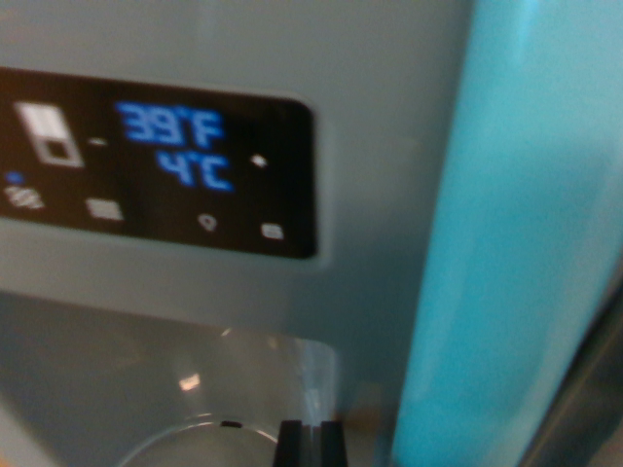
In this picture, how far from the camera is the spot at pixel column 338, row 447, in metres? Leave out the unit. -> 0.129
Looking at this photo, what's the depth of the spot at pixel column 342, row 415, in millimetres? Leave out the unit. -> 151
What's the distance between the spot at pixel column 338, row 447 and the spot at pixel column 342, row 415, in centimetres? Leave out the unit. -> 2.2
